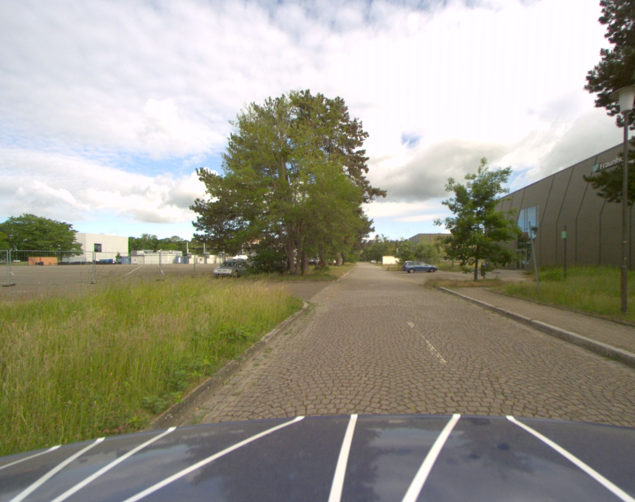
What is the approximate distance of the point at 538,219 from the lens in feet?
101

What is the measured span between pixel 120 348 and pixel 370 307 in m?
7.86

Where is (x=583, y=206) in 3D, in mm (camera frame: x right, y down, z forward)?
(23168, -3929, 23791)

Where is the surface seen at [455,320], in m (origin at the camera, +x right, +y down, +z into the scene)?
(3.99, 1.98, 8.20)

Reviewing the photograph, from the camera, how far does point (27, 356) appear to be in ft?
11.9

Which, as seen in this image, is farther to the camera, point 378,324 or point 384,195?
point 384,195

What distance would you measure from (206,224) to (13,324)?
2337 centimetres

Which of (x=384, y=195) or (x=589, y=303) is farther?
(x=384, y=195)

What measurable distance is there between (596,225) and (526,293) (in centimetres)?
1900

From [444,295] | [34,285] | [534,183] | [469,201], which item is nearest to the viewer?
[444,295]

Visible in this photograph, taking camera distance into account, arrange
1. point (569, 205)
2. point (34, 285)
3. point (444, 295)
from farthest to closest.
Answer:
point (569, 205) > point (34, 285) > point (444, 295)

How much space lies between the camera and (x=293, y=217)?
70.1 ft

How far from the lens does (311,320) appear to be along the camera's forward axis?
900cm

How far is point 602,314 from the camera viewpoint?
270 inches

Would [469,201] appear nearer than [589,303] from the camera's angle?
No

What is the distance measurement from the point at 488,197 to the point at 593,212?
46.2ft

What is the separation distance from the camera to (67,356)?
3.91 m

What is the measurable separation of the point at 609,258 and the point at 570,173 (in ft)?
30.0

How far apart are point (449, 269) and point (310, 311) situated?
34079 millimetres

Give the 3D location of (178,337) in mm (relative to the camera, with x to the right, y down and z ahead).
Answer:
(-1924, 1237, 4540)

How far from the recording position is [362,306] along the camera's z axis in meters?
10.6

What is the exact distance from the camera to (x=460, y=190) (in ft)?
57.8

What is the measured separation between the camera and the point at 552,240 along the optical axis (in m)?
28.0
